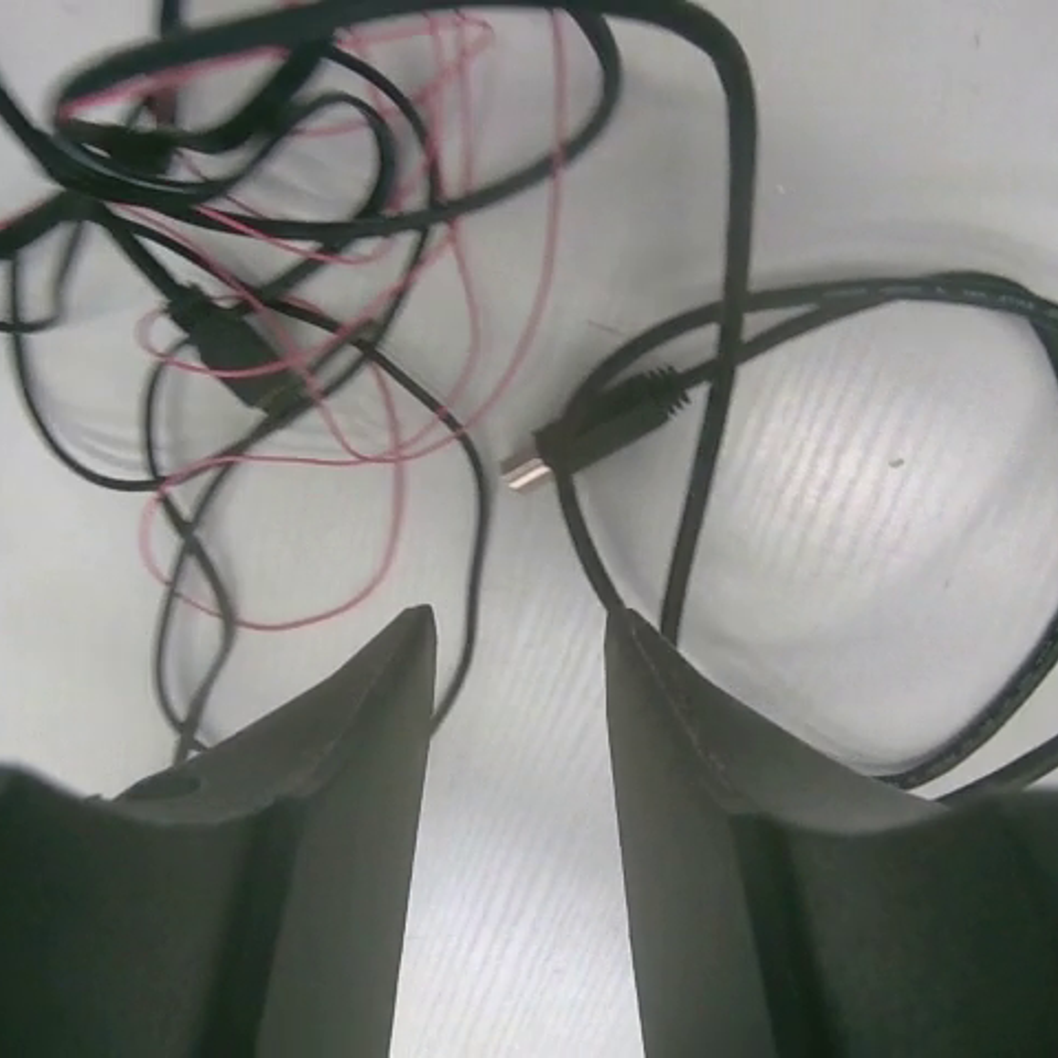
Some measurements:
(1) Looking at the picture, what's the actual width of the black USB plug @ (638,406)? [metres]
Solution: Maybe 0.014 metres.
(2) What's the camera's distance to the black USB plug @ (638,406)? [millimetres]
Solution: About 223 millimetres.
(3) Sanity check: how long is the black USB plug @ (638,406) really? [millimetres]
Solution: I'd say 56 millimetres.
